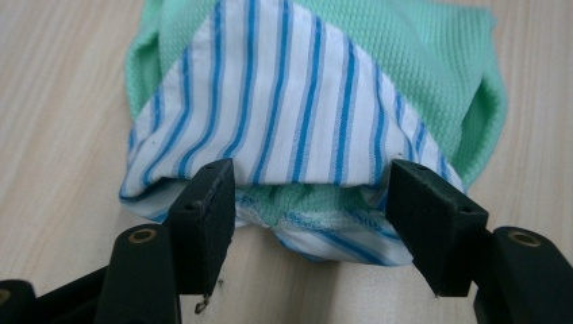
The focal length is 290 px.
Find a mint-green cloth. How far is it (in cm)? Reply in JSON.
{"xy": [425, 38], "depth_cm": 13.3}
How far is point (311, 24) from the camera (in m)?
0.11
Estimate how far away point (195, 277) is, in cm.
6.9
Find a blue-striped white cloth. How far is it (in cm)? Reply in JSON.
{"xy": [275, 97], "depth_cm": 11.4}
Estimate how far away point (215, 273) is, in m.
0.07
